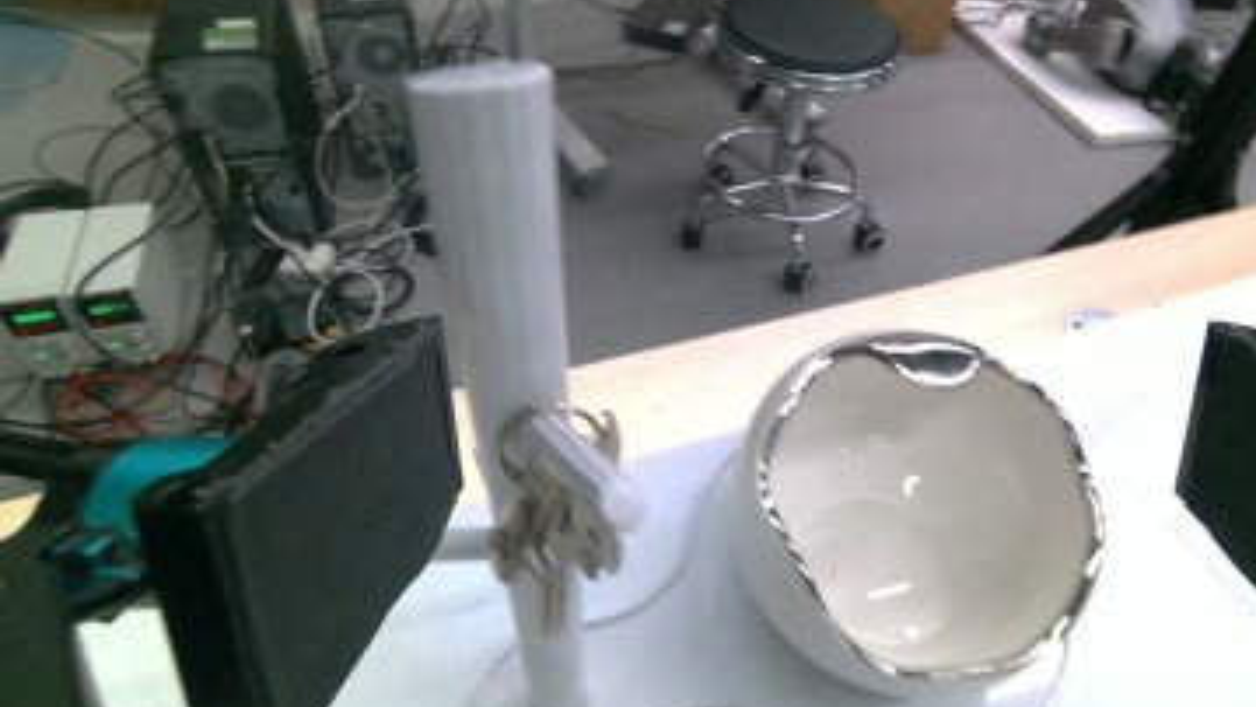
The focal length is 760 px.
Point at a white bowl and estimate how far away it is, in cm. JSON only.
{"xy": [918, 509], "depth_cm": 34.0}
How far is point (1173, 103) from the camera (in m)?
2.108
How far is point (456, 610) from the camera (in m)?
0.308
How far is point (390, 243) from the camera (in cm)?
139.3
